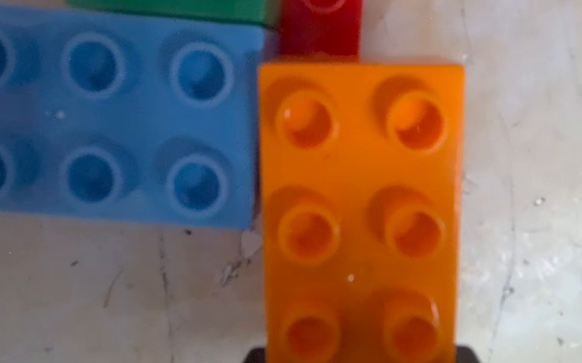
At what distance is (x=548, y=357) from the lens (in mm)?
123

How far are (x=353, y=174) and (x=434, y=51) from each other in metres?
0.051

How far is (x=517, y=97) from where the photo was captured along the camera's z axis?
10.8 centimetres

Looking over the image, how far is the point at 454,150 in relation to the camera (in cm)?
7.0

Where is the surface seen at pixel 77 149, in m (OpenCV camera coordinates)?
(-0.032, -0.005, 0.079)

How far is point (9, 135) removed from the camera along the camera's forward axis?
0.081 meters

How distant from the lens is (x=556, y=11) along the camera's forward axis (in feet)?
0.335

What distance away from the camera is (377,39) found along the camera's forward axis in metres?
0.108

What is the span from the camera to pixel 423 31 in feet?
0.350

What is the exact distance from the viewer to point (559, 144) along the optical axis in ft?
0.359

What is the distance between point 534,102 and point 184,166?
0.272 feet

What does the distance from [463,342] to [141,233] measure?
0.085 meters

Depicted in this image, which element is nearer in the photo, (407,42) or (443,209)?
(443,209)

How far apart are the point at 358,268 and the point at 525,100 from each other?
0.208ft

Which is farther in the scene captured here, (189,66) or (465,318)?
(465,318)

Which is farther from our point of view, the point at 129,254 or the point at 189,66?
the point at 129,254

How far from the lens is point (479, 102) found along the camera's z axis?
0.109 m

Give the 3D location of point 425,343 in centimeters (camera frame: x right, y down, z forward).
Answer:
(2.2, 2.4, 7.8)

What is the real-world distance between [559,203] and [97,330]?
0.390ft

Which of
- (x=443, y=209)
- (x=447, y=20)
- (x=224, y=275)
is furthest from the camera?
(x=224, y=275)

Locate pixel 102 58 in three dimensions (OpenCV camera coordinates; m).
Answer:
(-0.028, -0.018, 0.076)

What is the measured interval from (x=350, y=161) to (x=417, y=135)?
1.1cm

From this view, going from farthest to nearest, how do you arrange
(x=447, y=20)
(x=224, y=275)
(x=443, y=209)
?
(x=224, y=275), (x=447, y=20), (x=443, y=209)
